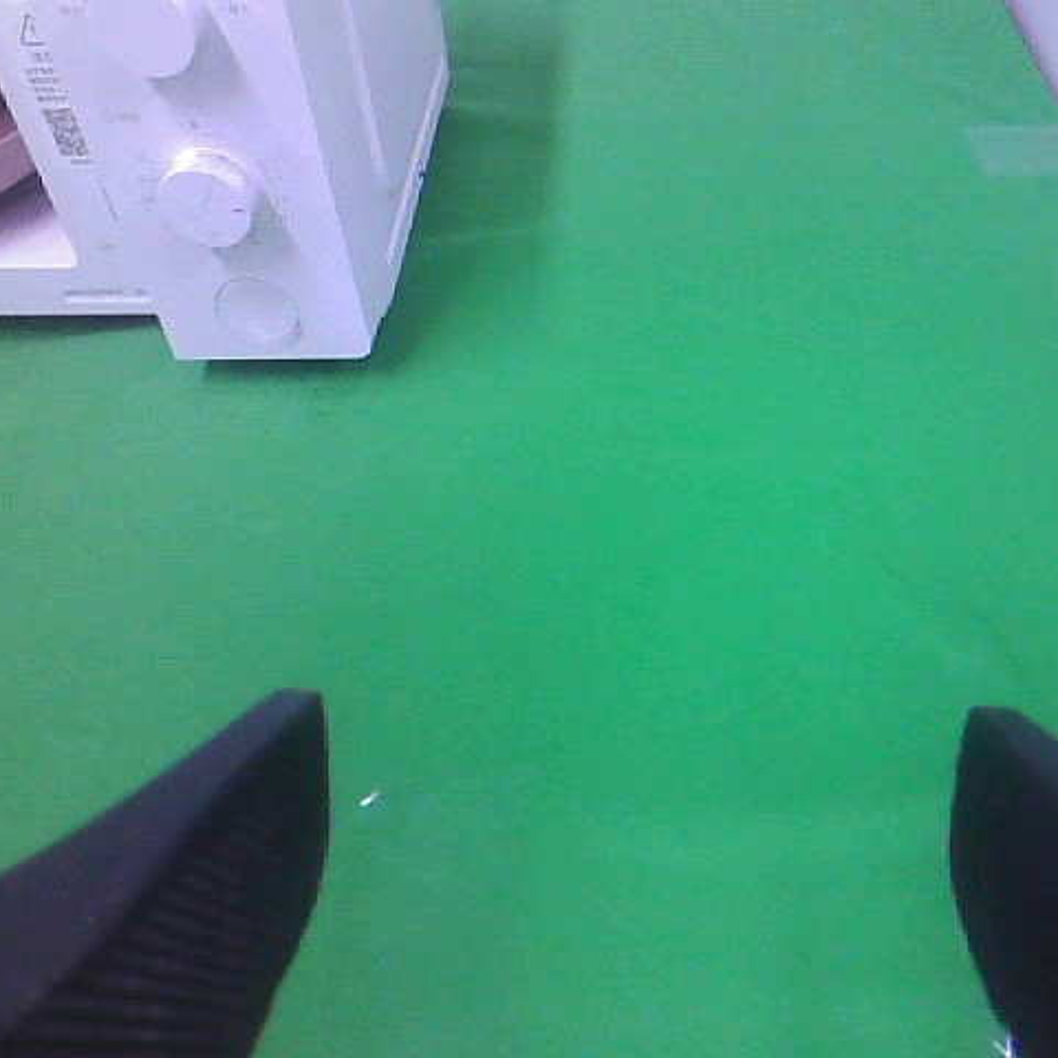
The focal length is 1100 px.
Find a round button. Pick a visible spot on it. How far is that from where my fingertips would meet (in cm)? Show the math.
Where the fingertips would meet: pixel (655, 774), depth ≈ 12.0 cm
Round button: pixel (150, 38), depth ≈ 39.1 cm
Ahead = object depth − fingertip depth = 39.1 − 12.0 = 27.1 cm
Right of the fingertips ≈ -17.7 cm
Down from the fingertips ≈ -18.9 cm
Straight-line distance = √(ahead² + right² + down²) = √(27.1² + (-17.7)² + (-18.9)²) = 37.5 cm
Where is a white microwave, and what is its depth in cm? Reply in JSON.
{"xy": [203, 166], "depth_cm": 43.2}
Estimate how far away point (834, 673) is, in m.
0.42
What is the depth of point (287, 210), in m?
0.46
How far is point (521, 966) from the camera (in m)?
0.35
